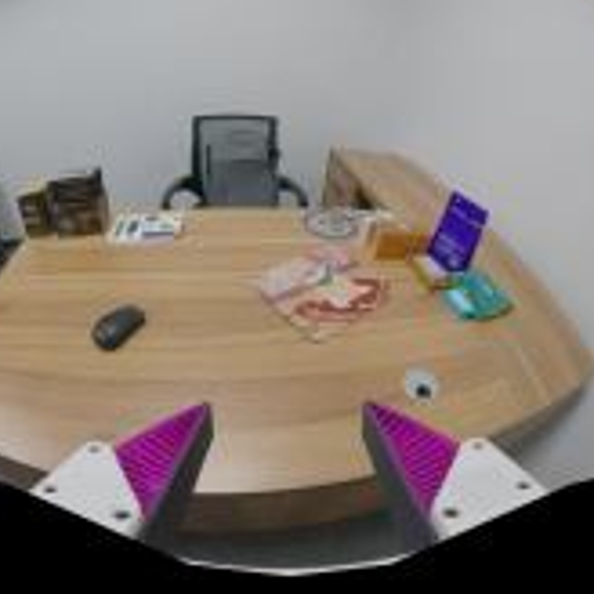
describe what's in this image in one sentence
A gripper with two magenta-ridged fingers faces a wood-grain desk holding a mouse, a colorful mat, and assorted boxes and packets, with an office chair behind it.
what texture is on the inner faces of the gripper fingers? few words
parallel ridges
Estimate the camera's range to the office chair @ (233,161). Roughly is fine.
Approximately 131 centimeters
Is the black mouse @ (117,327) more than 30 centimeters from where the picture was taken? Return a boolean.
True
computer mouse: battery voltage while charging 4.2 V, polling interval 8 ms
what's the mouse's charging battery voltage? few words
4.2 V
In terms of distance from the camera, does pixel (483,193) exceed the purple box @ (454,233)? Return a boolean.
True
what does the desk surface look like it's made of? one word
wood
